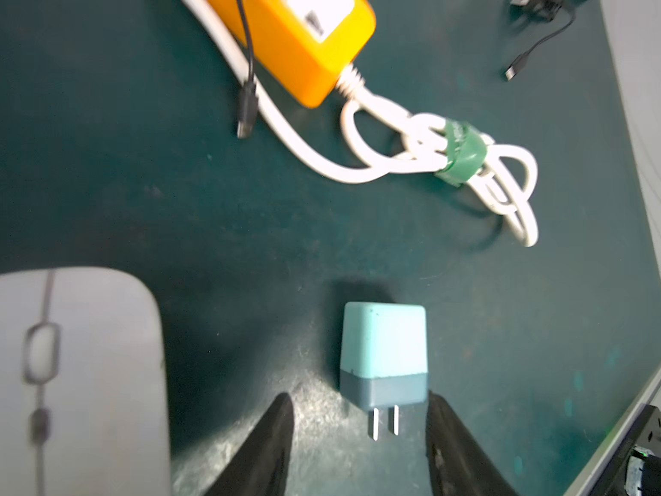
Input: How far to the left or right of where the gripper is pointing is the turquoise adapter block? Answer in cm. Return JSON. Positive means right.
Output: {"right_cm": 1.2}
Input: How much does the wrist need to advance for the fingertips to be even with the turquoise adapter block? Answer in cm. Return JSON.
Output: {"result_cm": 3.4}
